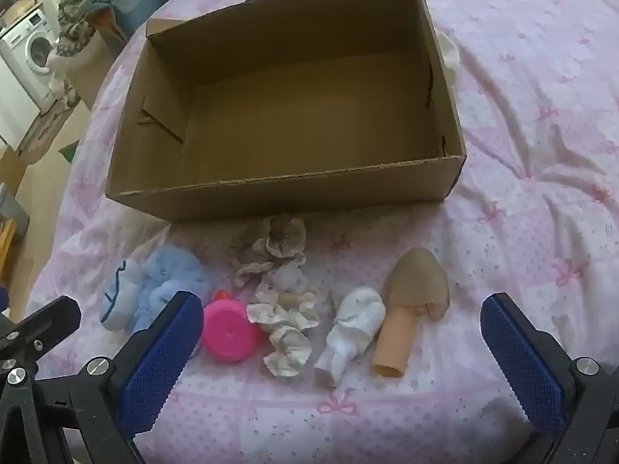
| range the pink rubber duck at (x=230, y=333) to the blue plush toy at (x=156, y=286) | 69 millimeters |
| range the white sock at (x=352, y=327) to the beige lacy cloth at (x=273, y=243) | 92 millimeters |
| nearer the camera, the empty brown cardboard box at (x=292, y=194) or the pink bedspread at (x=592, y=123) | the empty brown cardboard box |
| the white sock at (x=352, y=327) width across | 25 millimeters |
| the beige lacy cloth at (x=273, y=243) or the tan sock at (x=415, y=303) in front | the tan sock |
